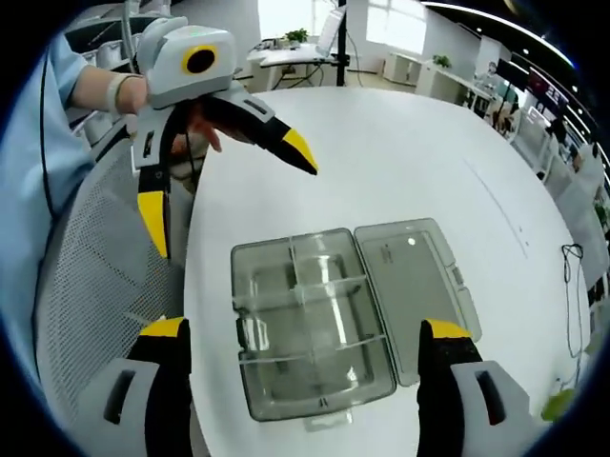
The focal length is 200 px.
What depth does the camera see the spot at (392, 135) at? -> 37.8 centimeters
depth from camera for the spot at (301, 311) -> 19.1 centimeters
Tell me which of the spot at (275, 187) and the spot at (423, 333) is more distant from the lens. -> the spot at (275, 187)
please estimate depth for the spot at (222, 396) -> 13.9 centimeters
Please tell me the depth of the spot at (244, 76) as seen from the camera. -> 258.8 centimeters
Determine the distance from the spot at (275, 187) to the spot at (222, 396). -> 27.7 centimeters
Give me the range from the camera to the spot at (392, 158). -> 32.9 centimeters
